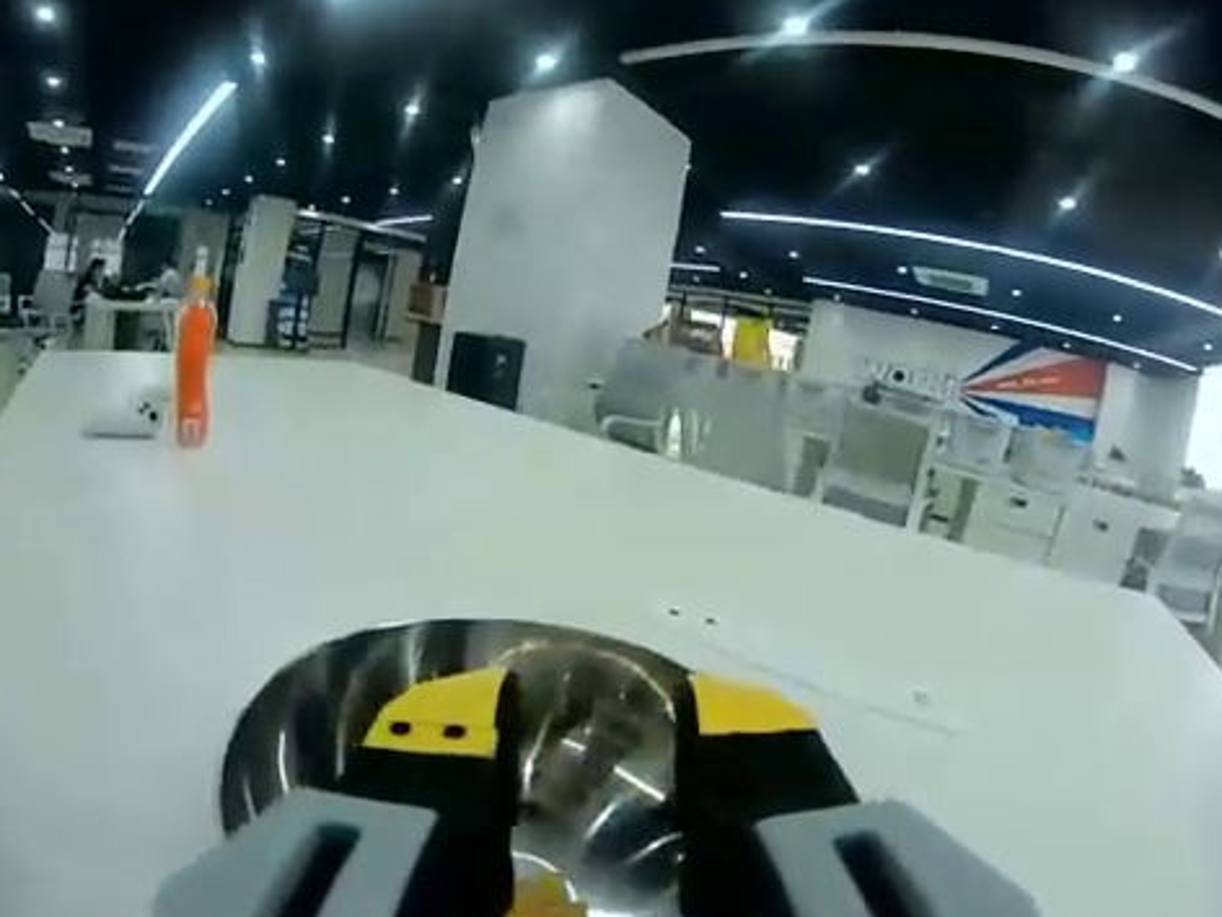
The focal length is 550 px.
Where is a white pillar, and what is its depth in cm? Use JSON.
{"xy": [578, 177], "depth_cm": 299.7}
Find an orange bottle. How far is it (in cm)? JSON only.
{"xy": [198, 319], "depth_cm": 57.9}
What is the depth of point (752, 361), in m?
2.531
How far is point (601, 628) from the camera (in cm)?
43.2
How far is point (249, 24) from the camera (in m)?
2.466
